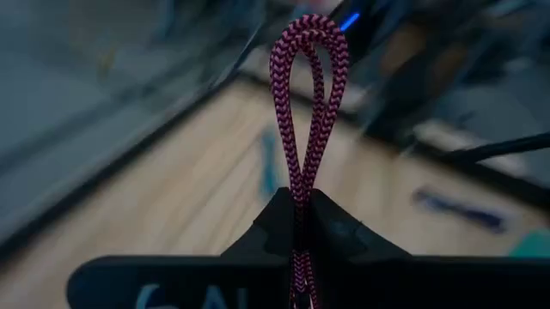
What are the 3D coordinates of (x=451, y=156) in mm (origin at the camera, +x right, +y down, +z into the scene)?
(380, -1, 602)

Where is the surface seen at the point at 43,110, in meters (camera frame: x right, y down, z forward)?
(-1.419, -0.285, 1.672)

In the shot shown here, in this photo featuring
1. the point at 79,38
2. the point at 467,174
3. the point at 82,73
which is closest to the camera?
the point at 467,174

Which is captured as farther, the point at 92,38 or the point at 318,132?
the point at 92,38

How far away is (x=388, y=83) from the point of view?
54.1cm

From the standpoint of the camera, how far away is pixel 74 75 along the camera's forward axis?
78.43 inches

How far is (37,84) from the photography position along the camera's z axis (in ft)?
5.99

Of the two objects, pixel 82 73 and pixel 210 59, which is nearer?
pixel 82 73

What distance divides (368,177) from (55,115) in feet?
6.29

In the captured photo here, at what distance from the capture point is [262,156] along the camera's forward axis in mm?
498

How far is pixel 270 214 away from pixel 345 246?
25 millimetres

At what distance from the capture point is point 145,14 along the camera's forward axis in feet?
10.05

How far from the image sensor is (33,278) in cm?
28.1

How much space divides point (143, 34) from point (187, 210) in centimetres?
288.7

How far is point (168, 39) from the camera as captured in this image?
2.76m

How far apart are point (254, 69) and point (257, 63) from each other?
0.05 meters

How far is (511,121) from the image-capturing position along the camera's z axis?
281.8cm
